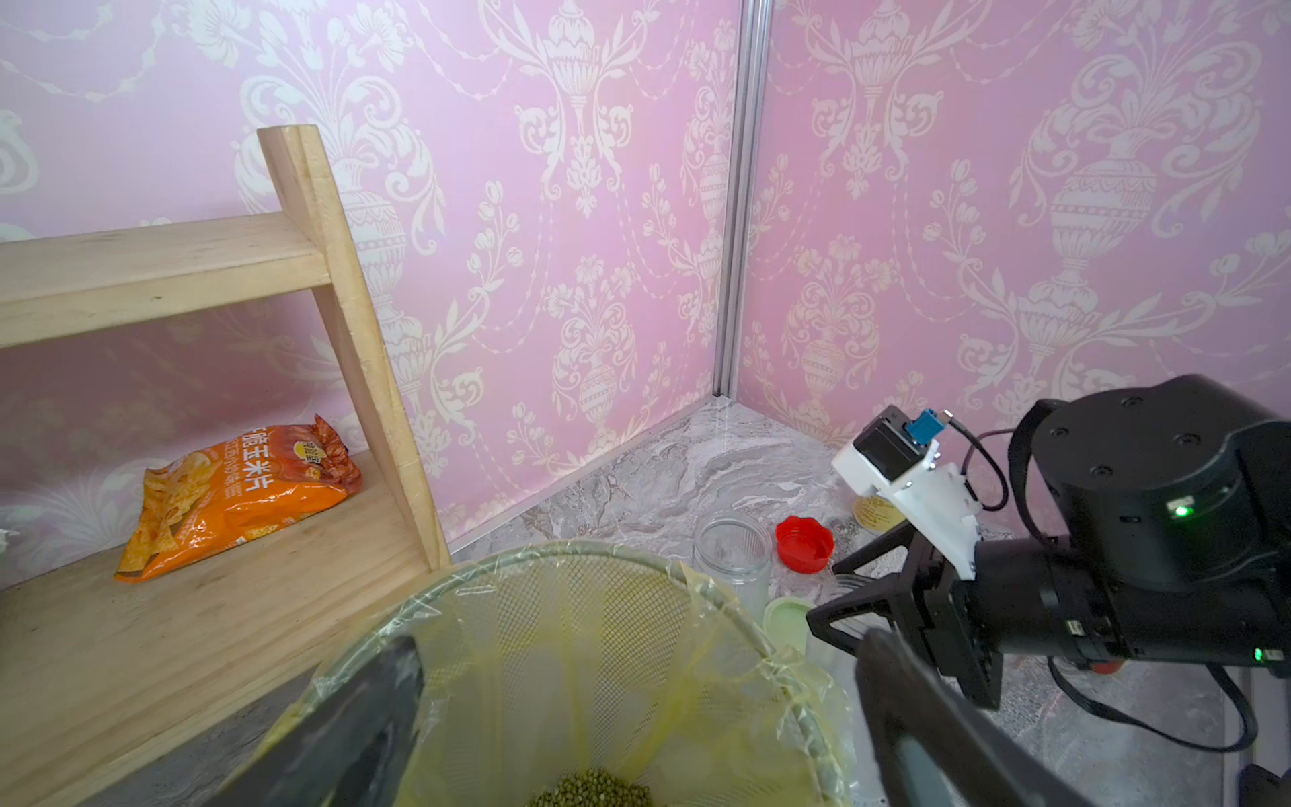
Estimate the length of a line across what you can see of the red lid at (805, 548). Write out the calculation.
True size ≈ 7.0 cm
Edge pixels: (805, 518), (805, 573)
Apparent size = 573 - 518 = 55 px
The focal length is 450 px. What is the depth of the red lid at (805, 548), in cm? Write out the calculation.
Depth = focal length · true size / apparent size = 450 · 7.0 / 55 = 57.3 cm
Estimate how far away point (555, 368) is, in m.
0.69
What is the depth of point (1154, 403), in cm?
19.5
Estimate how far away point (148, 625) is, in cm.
29.9
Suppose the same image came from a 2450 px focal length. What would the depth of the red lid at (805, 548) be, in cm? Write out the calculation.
Depth = focal length · true size / apparent size = 2450 · 7.0 / 55 = 311.8 cm
